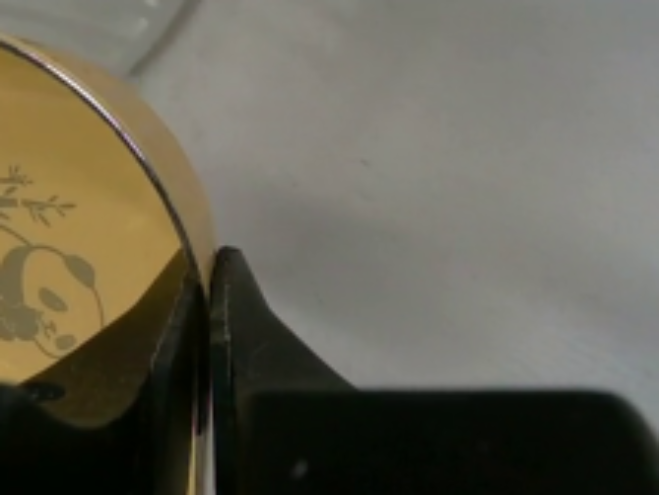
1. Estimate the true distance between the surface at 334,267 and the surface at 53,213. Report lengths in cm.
around 18.2cm
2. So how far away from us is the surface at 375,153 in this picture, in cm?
around 32.3cm
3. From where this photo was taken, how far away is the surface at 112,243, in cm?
around 16.4cm
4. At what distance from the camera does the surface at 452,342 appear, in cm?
around 30.8cm
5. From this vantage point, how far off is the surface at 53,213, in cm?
around 16.5cm
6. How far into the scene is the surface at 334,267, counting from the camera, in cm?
around 33.3cm
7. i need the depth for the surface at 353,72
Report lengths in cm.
around 32.8cm
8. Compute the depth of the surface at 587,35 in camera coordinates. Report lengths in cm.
around 28.2cm
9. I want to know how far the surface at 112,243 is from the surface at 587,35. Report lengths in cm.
around 20.9cm
